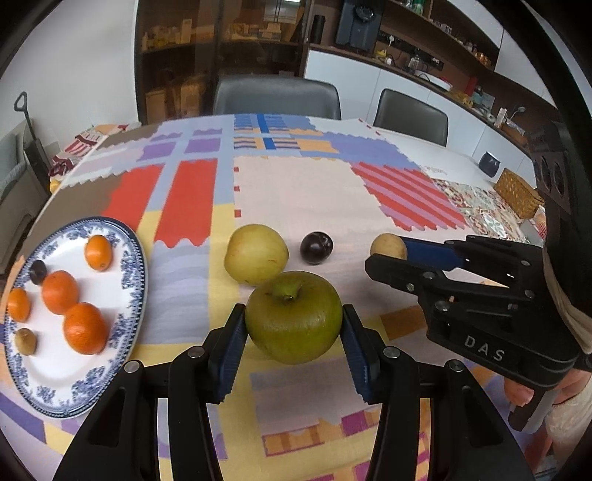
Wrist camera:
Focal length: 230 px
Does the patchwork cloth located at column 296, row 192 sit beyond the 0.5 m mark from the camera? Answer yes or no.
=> no
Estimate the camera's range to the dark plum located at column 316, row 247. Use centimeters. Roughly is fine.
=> 19 cm from the camera.
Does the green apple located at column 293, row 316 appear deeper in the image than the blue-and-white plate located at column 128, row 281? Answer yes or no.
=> no
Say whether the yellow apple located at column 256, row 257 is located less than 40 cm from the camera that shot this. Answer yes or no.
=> yes
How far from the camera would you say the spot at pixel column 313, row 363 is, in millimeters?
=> It's about 149 mm away.
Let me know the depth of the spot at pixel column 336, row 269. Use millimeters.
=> Its depth is about 208 mm.
